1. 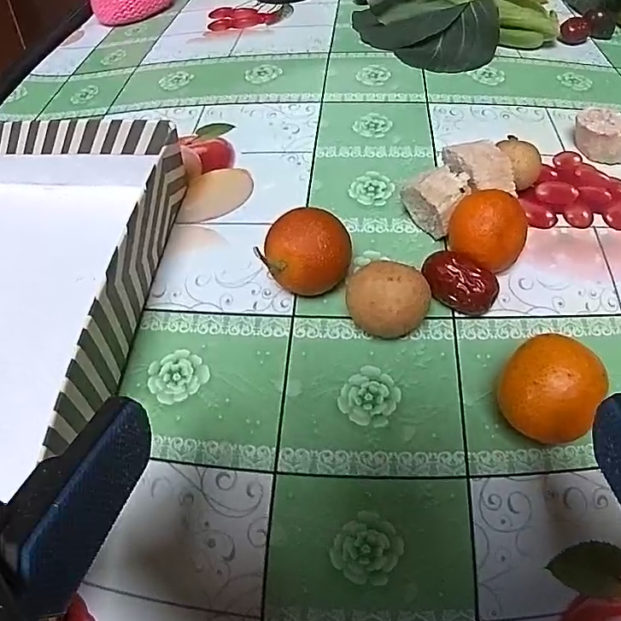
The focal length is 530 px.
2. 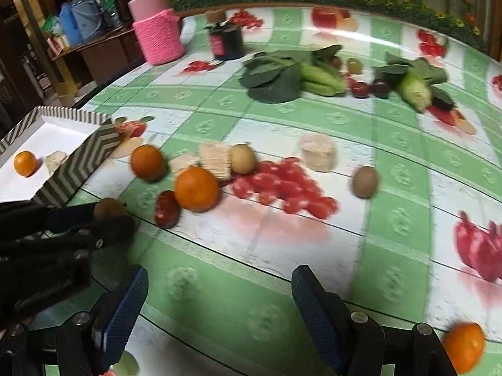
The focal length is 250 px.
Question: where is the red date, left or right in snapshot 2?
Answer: left

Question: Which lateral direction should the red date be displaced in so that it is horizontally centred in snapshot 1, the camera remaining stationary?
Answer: left

